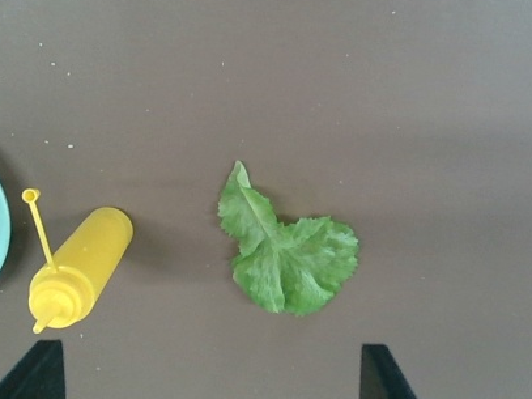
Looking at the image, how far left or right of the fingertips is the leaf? For the leaf: 55mm right.
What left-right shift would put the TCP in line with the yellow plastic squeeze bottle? Roughly 117mm left.
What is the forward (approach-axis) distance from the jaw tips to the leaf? Close to 331mm.
